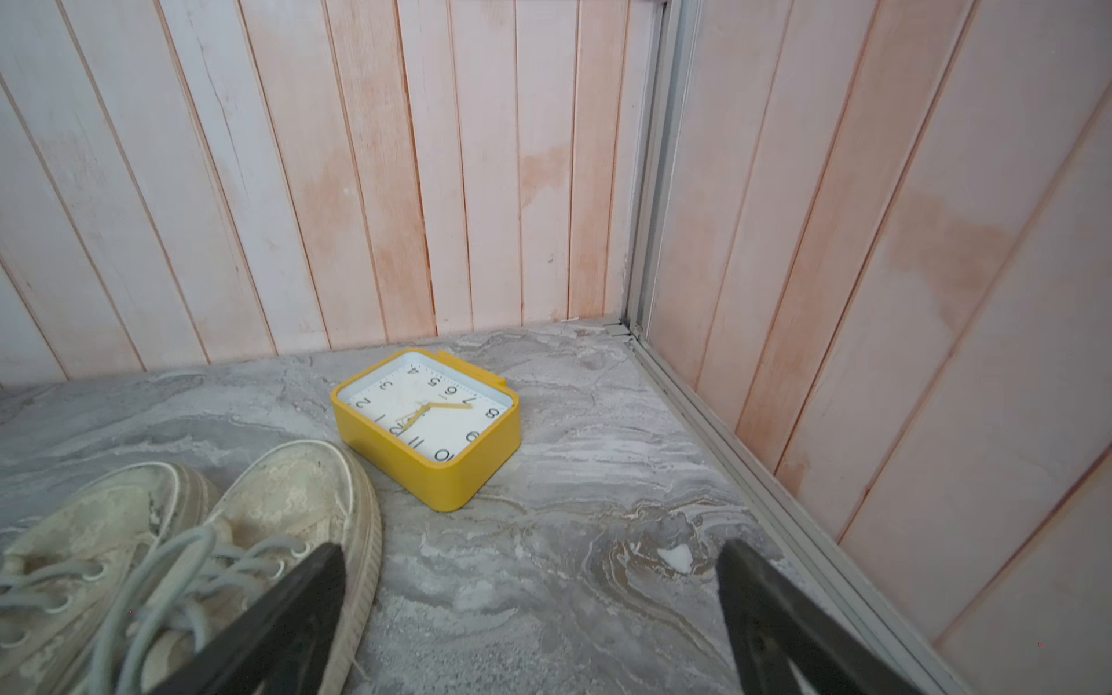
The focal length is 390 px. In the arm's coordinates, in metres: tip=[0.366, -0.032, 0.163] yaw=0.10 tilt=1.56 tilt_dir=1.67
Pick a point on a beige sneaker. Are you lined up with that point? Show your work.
Beige sneaker: at (71, 560)
Spot straight below the gripper: below the image
Offset right in the image ≈ -0.239 m
Offset up in the image ≈ 0.064 m
Image right, in the arm's axes = (cos(yaw), sin(yaw)) = (cos(0.10), sin(0.10)) = (0.995, 0.100)
Image up, in the arm's axes = (-sin(yaw), cos(yaw)) = (-0.100, 0.995)
Move = offset right × image right + offset up × image up = -0.239 × (0.995, 0.100) + 0.064 × (-0.100, 0.995) = (-0.244, 0.040) m
Target = tip + move = (0.366, -0.032) + (-0.244, 0.040) = (0.122, 0.008) m
Length of the move = √((-0.244)² + 0.040²) = 0.247 m
Lined up (within 0.02 m)? 0.247 ≥ 0.02, so no
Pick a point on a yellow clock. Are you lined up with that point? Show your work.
Yellow clock: at (426, 413)
Spot straight below the gripper: below the image
Offset right in the image ≈ -0.093 m
Offset up in the image ≈ 0.194 m
Image right, in the arm's axes = (cos(yaw), sin(yaw)) = (cos(0.10), sin(0.10)) = (0.995, 0.100)
Image up, in the arm's axes = (-sin(yaw), cos(yaw)) = (-0.100, 0.995)
Move = offset right × image right + offset up × image up = -0.093 × (0.995, 0.100) + 0.194 × (-0.100, 0.995) = (-0.112, 0.184) m
Target = tip + move = (0.366, -0.032) + (-0.112, 0.184) = (0.254, 0.152) m
Length of the move = √((-0.112)² + 0.184²) = 0.215 m
Lined up (within 0.02 m)? 0.215 ≥ 0.02, so no
